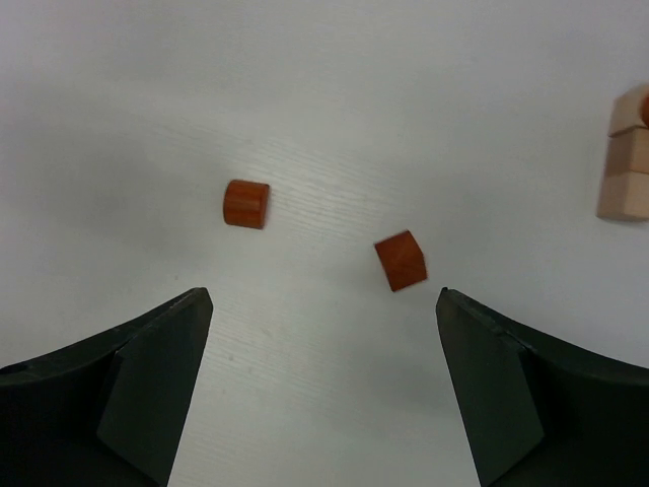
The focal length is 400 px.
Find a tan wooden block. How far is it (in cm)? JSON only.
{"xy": [630, 106], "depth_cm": 27.9}
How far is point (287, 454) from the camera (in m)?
0.307
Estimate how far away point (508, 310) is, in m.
0.299
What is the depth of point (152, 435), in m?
0.101
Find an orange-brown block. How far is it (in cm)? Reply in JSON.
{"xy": [400, 253], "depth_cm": 29.1}
